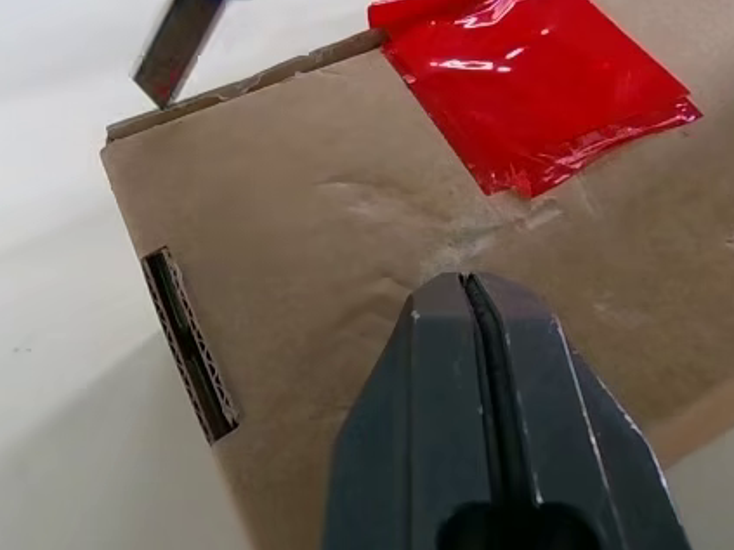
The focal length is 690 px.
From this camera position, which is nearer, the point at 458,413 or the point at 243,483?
the point at 458,413

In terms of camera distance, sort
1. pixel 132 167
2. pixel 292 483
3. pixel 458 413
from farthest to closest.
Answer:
pixel 132 167, pixel 292 483, pixel 458 413

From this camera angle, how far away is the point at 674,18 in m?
0.14

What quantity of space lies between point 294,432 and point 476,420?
1.49 inches

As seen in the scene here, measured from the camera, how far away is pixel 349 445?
6.7 cm

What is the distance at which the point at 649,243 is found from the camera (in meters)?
0.11

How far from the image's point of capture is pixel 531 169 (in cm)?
11.8

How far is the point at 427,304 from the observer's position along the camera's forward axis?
9.0 centimetres

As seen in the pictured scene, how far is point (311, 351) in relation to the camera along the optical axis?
0.332 ft

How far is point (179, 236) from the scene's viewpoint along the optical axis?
0.12 meters

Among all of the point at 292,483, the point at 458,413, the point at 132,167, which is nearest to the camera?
the point at 458,413

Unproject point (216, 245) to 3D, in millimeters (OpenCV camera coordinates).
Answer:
(-24, -5, 113)

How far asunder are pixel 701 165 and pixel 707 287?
2.5 centimetres

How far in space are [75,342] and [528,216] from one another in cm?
10.9

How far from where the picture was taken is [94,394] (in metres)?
0.15

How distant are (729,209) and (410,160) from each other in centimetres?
5.5

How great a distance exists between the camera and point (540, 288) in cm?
10.5

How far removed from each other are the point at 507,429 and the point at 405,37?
0.316 ft

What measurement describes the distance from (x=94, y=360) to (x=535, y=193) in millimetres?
106

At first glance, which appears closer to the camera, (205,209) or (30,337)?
(205,209)

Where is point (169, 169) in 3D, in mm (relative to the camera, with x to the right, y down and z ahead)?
(-35, -19, 124)

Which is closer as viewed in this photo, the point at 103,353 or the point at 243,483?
the point at 243,483

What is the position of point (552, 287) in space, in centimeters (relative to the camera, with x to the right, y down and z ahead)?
(2.9, 0.2, 10.5)
